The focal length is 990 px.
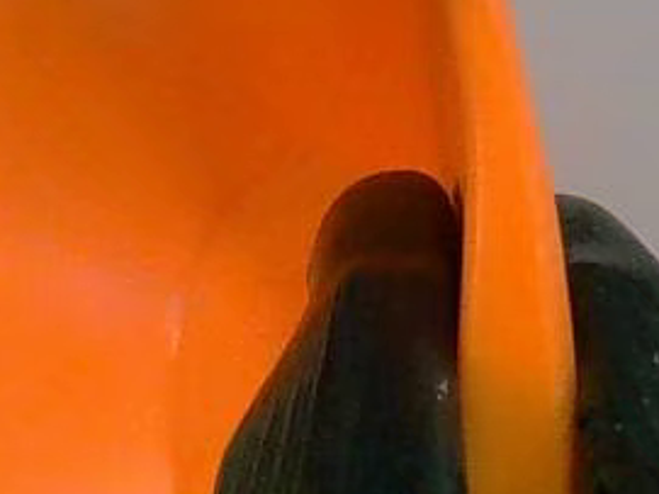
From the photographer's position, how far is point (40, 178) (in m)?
0.20

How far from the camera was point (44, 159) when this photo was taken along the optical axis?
19.4 centimetres

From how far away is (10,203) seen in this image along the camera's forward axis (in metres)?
0.20

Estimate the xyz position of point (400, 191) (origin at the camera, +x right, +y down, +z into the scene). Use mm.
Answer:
(6, -5, 80)

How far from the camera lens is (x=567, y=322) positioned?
0.06 metres

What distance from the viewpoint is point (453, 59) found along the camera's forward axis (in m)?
0.07

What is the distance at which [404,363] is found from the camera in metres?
0.06

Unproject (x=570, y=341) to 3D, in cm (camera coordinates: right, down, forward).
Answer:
(1.5, 0.6, 6.3)

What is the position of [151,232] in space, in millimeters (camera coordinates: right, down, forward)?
(-34, -3, 194)

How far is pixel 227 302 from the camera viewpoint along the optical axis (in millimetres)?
184

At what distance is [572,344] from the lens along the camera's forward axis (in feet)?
0.21

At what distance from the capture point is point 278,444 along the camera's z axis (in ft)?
0.21
